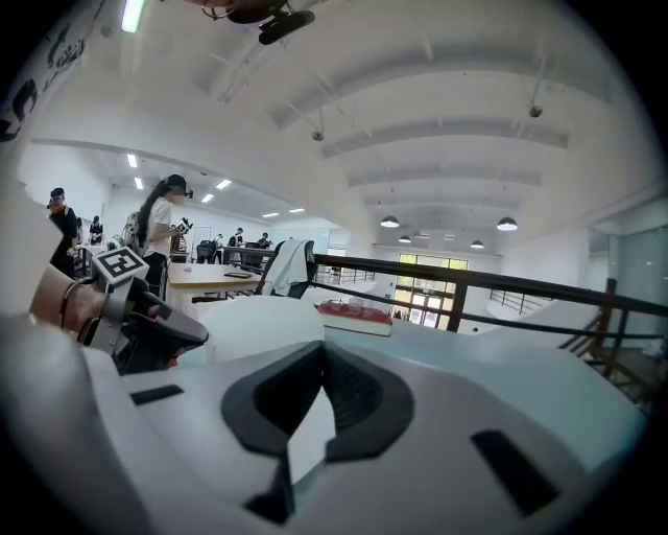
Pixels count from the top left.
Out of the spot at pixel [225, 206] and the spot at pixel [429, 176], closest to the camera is the spot at pixel [429, 176].
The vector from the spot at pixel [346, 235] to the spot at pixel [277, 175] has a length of 3.33 meters.
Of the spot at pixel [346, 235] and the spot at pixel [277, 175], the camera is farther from the spot at pixel [346, 235].
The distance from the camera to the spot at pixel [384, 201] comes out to 5.15 meters.
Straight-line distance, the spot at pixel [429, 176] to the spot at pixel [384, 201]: 1.85 meters.
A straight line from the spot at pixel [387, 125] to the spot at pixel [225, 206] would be 5.64 meters long.
